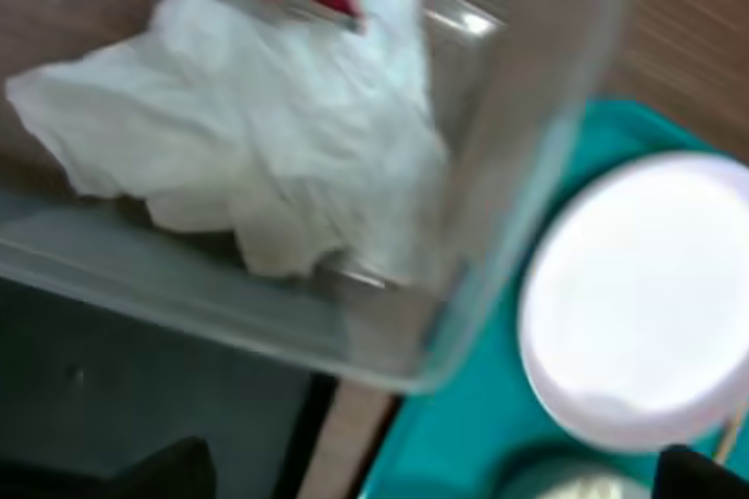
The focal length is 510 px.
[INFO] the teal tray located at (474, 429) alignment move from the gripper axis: right by 1 in and down by 6 in
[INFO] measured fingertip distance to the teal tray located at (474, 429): 10 in
